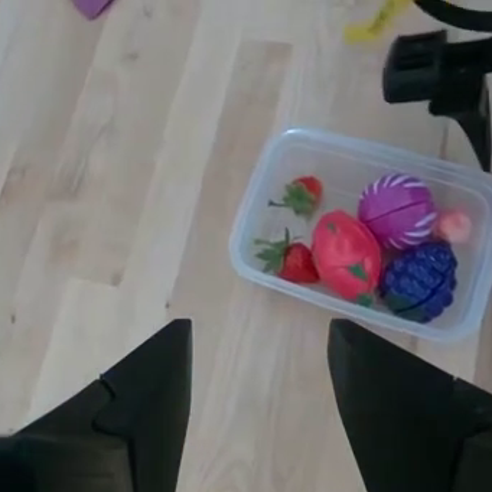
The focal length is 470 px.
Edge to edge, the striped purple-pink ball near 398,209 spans 4.7 centimeters.
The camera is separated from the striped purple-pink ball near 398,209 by 32.2 centimeters.
